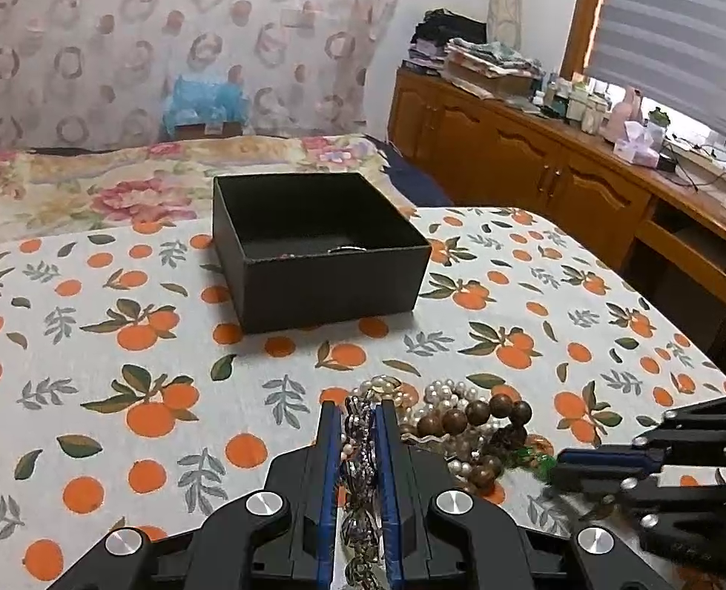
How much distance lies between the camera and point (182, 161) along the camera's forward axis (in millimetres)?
1239

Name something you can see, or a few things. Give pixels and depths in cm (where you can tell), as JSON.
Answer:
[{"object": "bed", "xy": [11, 376], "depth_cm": 21.3}, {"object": "wooden cabinet", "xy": [515, 153], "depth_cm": 162.8}, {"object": "open black box", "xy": [318, 253]}]

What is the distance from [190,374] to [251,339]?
4.8cm

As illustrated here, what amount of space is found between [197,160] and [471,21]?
5.144 feet

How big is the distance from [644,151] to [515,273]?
4.097ft

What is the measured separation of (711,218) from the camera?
101.3 cm

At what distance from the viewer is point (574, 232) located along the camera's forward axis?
1.443 meters

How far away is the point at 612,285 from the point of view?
437 millimetres

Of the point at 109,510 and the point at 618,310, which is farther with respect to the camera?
the point at 618,310

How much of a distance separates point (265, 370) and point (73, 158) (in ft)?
4.271

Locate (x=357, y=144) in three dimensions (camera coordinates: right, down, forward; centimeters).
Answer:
(-1.8, -53.1, 154.8)

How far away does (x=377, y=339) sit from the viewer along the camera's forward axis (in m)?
0.306

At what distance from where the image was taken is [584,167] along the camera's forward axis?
1.365m

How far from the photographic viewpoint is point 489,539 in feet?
0.206

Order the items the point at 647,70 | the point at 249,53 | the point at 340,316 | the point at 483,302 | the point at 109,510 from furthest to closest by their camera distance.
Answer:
the point at 249,53 > the point at 647,70 > the point at 483,302 > the point at 340,316 > the point at 109,510

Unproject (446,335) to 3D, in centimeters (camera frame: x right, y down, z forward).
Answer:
(5.9, 2.9, 32.2)

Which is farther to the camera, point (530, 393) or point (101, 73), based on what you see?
point (101, 73)

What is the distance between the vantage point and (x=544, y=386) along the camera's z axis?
0.294 m
